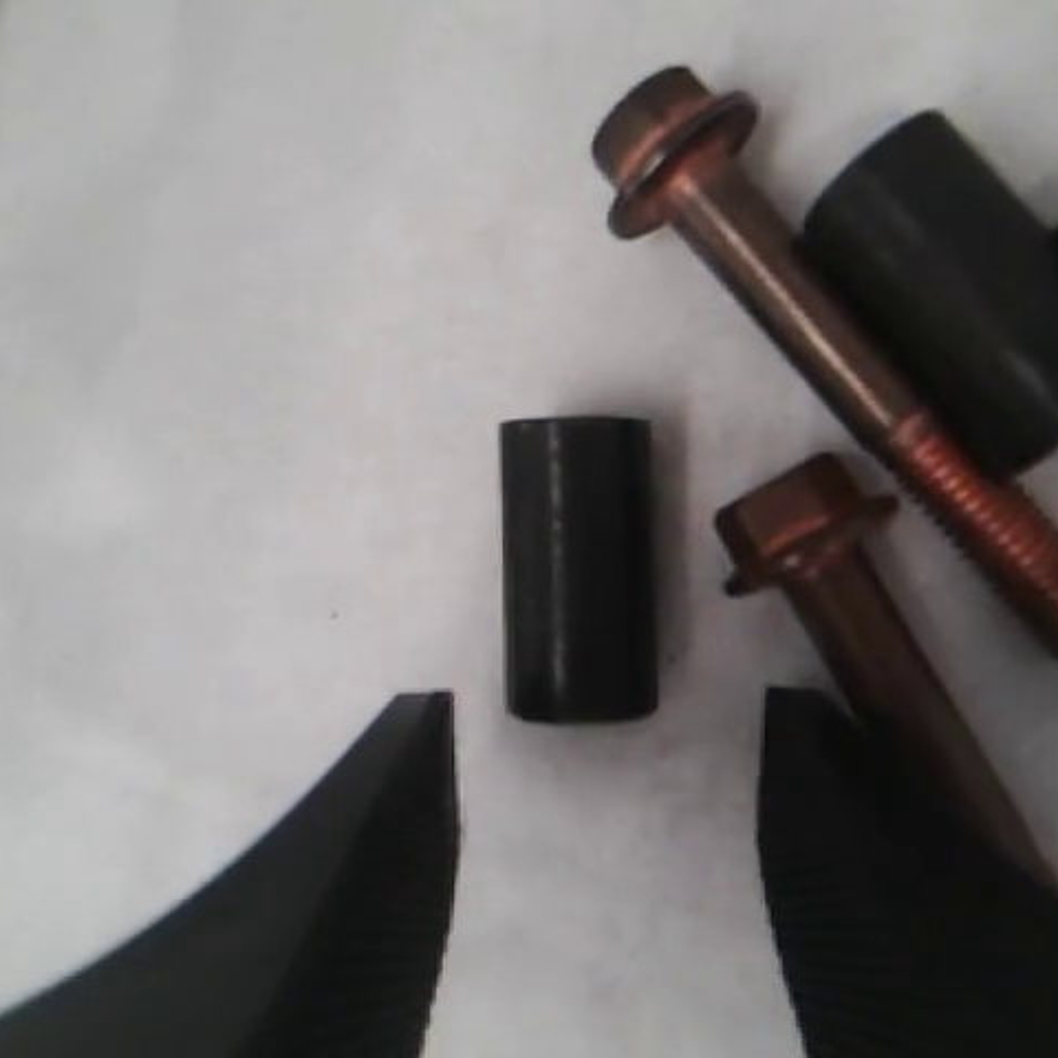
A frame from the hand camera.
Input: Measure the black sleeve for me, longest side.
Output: Roughly 0.033 meters.
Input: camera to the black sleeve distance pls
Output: Roughly 0.116 meters.
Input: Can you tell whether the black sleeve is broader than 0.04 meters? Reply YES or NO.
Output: NO.
